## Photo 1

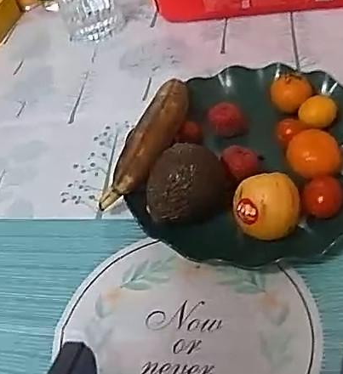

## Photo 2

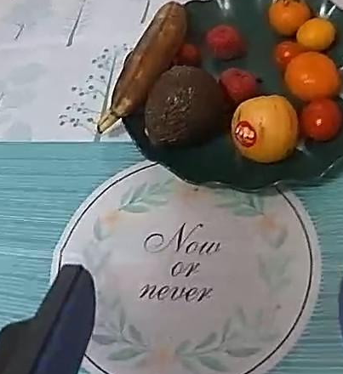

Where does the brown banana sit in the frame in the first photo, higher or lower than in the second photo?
Lower.
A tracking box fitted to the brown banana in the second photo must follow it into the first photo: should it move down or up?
Down.
